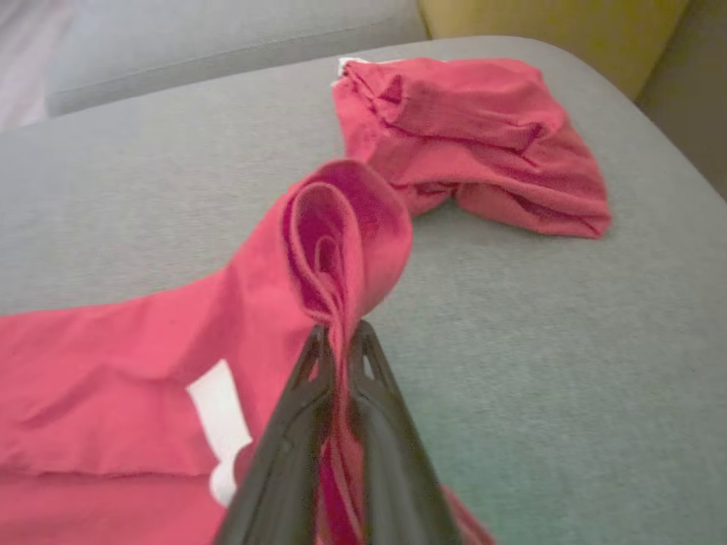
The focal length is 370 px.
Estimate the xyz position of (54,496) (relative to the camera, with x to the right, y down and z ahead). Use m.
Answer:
(-0.139, 0.100, 0.146)

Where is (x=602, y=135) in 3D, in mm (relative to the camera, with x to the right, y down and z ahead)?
(178, -103, 296)

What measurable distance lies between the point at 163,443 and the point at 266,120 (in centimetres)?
24.8

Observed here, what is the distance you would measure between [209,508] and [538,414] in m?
0.152

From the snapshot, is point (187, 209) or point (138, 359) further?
point (187, 209)

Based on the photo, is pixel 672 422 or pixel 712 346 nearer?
pixel 672 422

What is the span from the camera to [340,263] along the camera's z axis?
107 mm

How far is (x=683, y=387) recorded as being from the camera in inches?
7.10

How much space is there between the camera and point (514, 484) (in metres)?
0.159

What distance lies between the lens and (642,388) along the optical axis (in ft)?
0.592

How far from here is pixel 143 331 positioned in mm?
188

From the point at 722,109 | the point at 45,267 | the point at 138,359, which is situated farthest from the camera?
the point at 722,109

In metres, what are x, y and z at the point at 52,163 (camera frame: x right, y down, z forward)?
(-0.254, -0.090, 0.288)

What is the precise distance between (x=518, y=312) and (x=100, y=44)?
2.057ft

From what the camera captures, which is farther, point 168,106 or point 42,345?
point 168,106

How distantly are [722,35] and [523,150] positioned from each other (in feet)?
1.548

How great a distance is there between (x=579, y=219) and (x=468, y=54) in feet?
0.747

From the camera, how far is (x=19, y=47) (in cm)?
145.6

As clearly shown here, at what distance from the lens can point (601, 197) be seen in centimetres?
22.9

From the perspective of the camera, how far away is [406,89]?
188 millimetres

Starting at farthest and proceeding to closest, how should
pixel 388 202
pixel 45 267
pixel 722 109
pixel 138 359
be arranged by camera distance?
pixel 722 109 > pixel 45 267 > pixel 138 359 > pixel 388 202

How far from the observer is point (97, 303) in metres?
0.207
